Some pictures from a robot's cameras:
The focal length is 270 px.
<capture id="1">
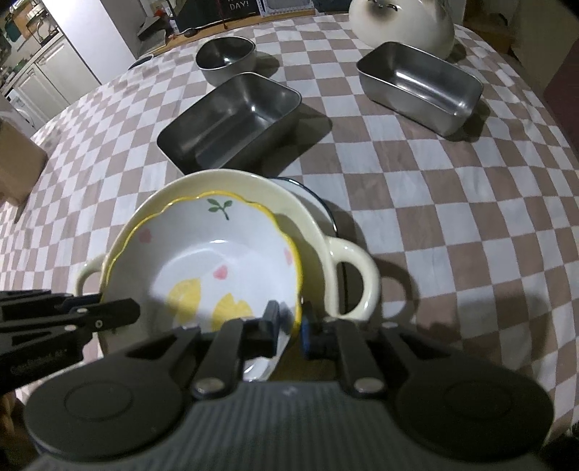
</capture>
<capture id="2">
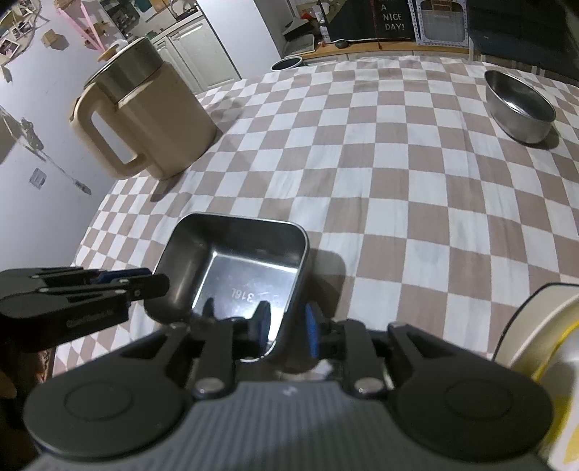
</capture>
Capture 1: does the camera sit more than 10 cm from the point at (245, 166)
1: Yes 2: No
1
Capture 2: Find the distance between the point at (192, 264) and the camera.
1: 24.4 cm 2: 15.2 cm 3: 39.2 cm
1
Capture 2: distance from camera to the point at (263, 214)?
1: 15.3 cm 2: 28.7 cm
2
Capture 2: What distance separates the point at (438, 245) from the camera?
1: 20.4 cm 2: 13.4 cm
1
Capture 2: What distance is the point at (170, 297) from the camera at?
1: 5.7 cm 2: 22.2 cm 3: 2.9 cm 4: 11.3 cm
2
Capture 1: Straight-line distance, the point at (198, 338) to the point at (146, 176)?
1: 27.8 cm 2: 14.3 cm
1
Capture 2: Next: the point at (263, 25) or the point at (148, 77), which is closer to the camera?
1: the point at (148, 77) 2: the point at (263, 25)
1
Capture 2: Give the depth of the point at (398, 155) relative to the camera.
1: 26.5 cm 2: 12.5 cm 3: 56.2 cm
1
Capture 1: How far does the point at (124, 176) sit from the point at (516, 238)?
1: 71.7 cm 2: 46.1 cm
2
